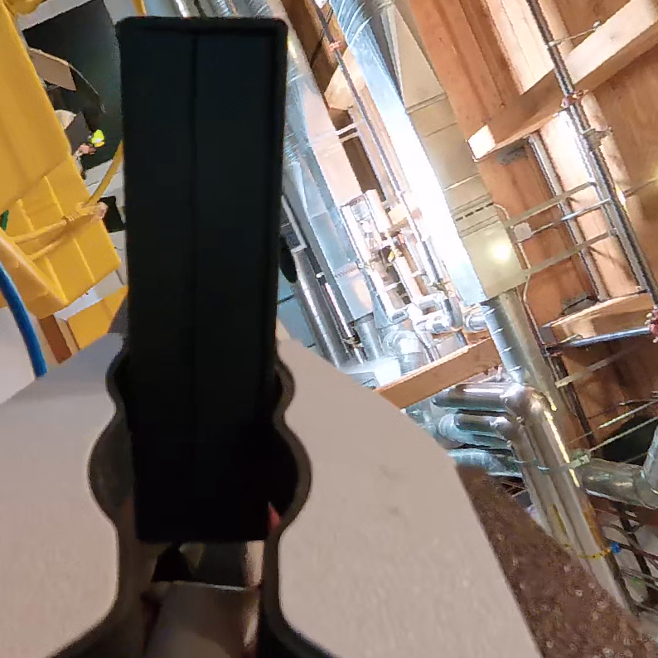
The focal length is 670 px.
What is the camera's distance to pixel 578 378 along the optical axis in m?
4.471

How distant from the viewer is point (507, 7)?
4.416 m

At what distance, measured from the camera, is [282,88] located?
10.2 centimetres

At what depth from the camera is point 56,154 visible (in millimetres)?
308

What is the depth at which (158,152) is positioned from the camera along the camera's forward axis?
0.327 feet

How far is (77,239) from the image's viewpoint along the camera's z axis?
50.2 cm

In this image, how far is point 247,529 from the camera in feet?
0.385

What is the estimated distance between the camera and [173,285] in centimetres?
10.4
